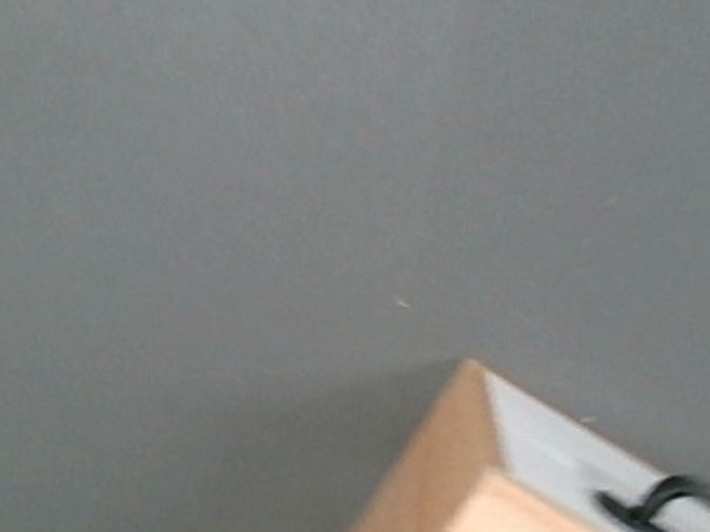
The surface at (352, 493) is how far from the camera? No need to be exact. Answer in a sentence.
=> The distance between the lens and the surface at (352, 493) is 24in.
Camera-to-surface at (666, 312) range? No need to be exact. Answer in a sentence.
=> The surface at (666, 312) sits 23in from the camera.
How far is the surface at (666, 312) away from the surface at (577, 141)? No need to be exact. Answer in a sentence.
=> Between the surface at (666, 312) and the surface at (577, 141), the distance is 5in.
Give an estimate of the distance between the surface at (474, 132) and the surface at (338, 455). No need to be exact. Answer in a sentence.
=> The surface at (474, 132) and the surface at (338, 455) sit about 9in from each other.
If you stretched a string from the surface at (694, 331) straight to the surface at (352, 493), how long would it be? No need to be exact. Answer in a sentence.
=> Between the surface at (694, 331) and the surface at (352, 493), the distance is 10in.
